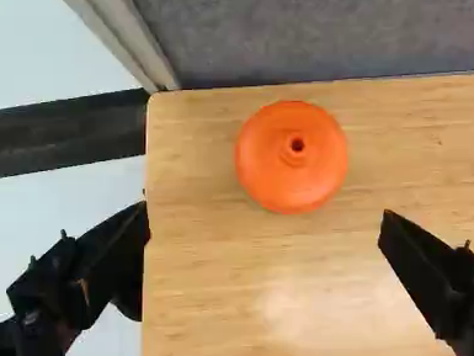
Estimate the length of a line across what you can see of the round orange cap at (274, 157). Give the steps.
Actual size ≈ 6.6 cm
Edges: (234, 157), (346, 157)
Size in the image = 346 - 234 = 112 px
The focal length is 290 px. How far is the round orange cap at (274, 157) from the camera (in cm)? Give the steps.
Distance = focal length × actual size / size in the image = 290 × 6.6 / 112 = 17.1 cm
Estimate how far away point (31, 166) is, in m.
1.042
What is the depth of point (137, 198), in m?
1.015
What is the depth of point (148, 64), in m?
0.329
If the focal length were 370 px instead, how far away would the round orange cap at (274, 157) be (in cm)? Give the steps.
Distance = focal length × actual size / size in the image = 370 × 6.6 / 112 = 21.8 cm
